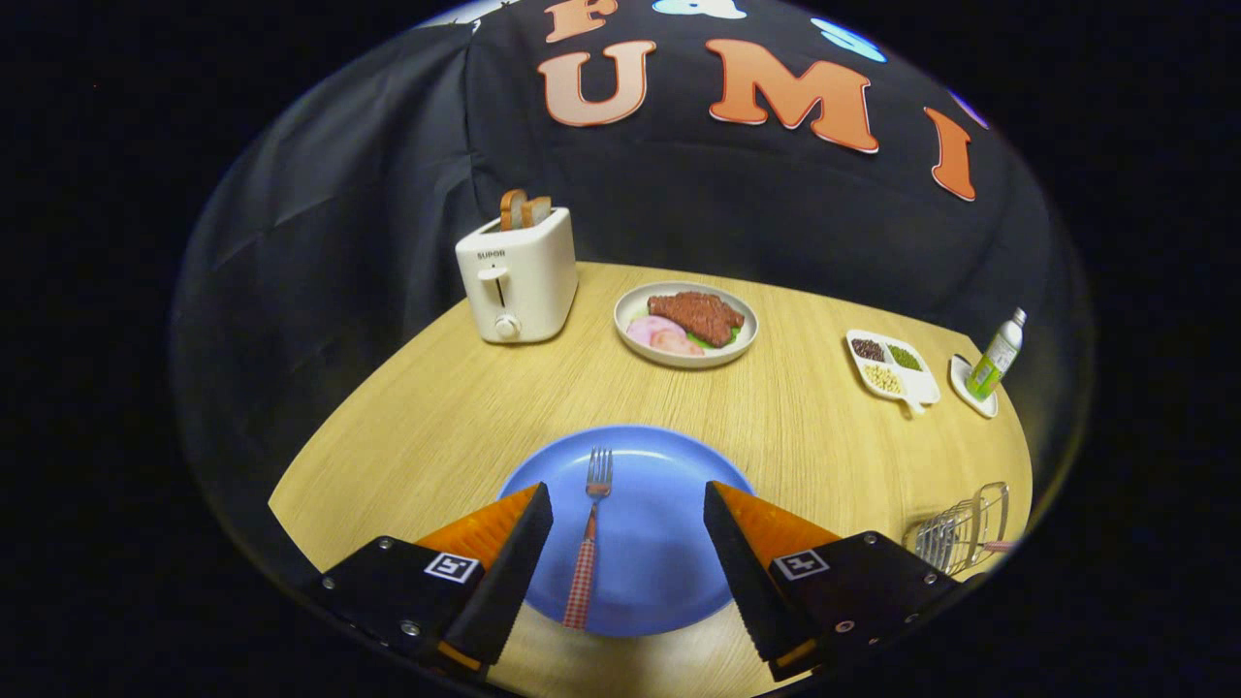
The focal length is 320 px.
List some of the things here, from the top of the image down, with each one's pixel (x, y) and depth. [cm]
bread slice: [512, 202], 36.0 cm
bread slice: [534, 211], 36.3 cm
white toaster: [521, 284], 35.3 cm
small white dish: [632, 304], 48.5 cm
cooked steak: [708, 317], 42.8 cm
fork with checkered handle: [598, 486], 24.2 cm
blue plate: [658, 570], 18.3 cm

